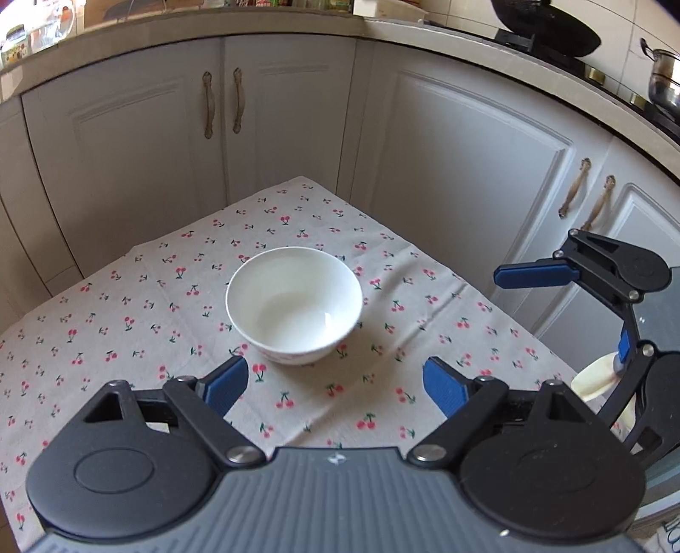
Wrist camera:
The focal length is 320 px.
Compared with the surface at (104, 96), is the surface at (171, 332) farther from the camera? no
I'd like the distance from the camera to the white bowl located at (293, 306). Use millimetres. The camera depth at the white bowl located at (293, 306) is 303 mm.
Which one is closer up, the surface at (355, 172) or the cherry-print cloth located at (127, 323)? Weighing the surface at (355, 172) against the cherry-print cloth located at (127, 323) for camera distance, the nearer is the cherry-print cloth located at (127, 323).
Find the real distance, not the image one, between the white bowl located at (293, 306) and the cherry-print cloth located at (127, 323). Use millimetres. A string stretched from the white bowl located at (293, 306) to the cherry-print cloth located at (127, 323) would measure 173 mm.
